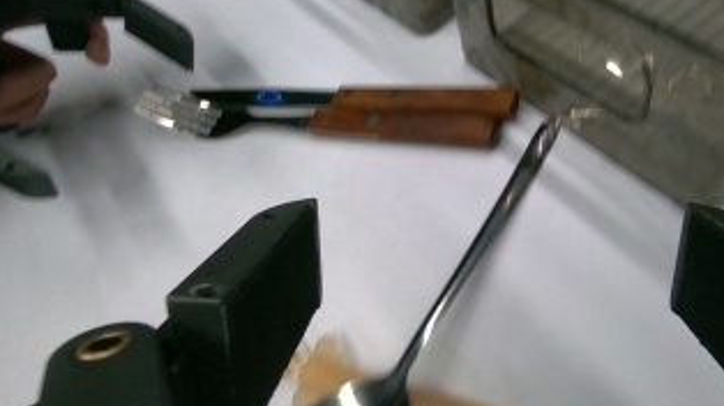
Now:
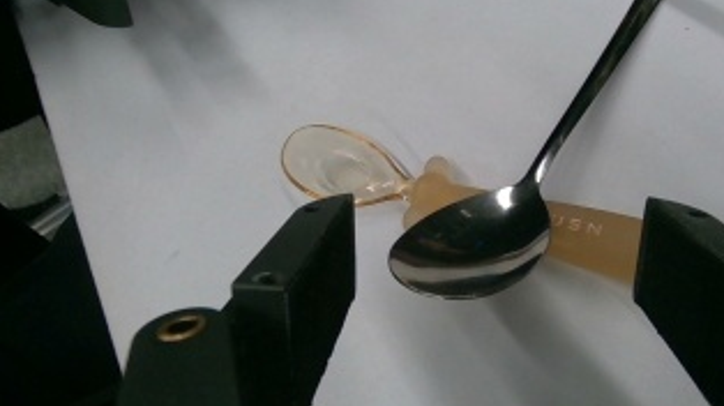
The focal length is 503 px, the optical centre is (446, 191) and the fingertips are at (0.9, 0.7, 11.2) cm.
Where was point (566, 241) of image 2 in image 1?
out of view
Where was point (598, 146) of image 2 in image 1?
[470, 324]
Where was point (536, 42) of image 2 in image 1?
[426, 214]
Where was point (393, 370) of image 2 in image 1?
out of view
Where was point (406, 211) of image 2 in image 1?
[297, 389]
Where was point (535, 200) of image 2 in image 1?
[396, 399]
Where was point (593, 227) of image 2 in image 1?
out of view
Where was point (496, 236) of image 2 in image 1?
out of view
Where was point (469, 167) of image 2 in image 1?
[358, 339]
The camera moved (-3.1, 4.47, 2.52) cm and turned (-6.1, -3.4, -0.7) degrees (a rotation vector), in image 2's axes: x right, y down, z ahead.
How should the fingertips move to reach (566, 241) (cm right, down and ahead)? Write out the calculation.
Match in image 1: out of view, so can't triangulate
Depth ≈ 14.1 cm
Right of the camera = (x − centre x) × depth ÷ focal length = (566 − 446) × 14.1 ÷ 503 = 3.4 cm
Down from the camera = (y − centre y) × depth ÷ focal length = (241 − 191) × 14.1 ÷ 503 = 1.4 cm
From the fingertips = (right, down, depth) − fingertips = (3.4, 1.4, 14.1) − (0.9, 0.7, 11.2) = (2.5, 0.7, 2.9) cm
Is that point where the fingertips would close? no
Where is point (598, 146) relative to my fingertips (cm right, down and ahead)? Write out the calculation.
Match in image 1: (470, 324)
Lens distortion: small
With the camera's turn undone = (470, 324) rotated by (6.1, 3.4, 0.7) degrees = (498, 269)
Shift in y = 269 − 146 = 123 px
Pixels from centre = 269 − 191 = 78 px
Depth = (focal length × move down − pixels from centre × move ahead) ÷ shift = (503 × 4.47 − 78 × 2.52) ÷ 123 = (2248.41 − 196.56) ÷ 123 = 2051.85 ÷ 123 = 16.7 cm
Right of the camera = (x − centre x) × depth ÷ focal length = (598 − 446) × 16.7 ÷ 503 = 5.0 cm
Down from the camera = (y − centre y) × depth ÷ focal length = (146 − 191) × 16.7 ÷ 503 = -1.5 cm
From the fingertips = (right, down, depth) − fingertips = (5.0, -1.5, 16.7) − (0.9, 0.7, 11.2) = (4.1, -2.2, 5.5) cm
Is that point where the fingertips would close? no
